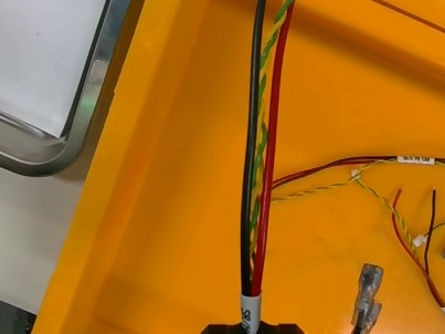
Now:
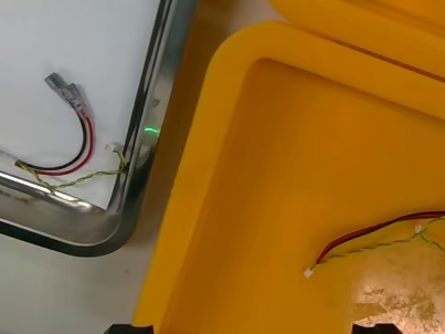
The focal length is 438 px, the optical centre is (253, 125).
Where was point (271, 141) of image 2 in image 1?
[219, 77]
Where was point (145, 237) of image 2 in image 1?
hidden
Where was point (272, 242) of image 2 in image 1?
[215, 181]
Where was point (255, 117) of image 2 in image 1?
[206, 53]
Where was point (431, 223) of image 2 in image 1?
[366, 167]
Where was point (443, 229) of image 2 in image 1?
[378, 175]
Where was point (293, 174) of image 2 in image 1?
[238, 111]
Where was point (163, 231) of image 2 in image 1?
[104, 130]
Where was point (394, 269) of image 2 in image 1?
[332, 215]
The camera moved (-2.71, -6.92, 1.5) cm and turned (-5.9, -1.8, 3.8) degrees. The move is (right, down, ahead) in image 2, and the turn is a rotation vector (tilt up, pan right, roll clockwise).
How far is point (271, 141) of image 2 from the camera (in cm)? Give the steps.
In image 1: (219, 77)
Lens distortion: small
Corrected for the turn = (219, 77) rotated by (5.9, 1.8, -3.8) degrees = (228, 33)
Shift in y = 33 − 141 = -108 px
Pixels from centre = 33 − 125 = -92 px
Depth = (focal length × move down − pixels from centre × move ahead) ÷ shift = (438 × (-6.92) − (-92) × 1.5) ÷ (-108) = (-3030.96 − (-138)) ÷ (-108) = -2892.96 ÷ (-108) = 26.8 cm
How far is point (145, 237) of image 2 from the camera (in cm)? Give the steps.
In image 1: hidden, so can't triangulate
Estimated depth ≈ 30.1 cm
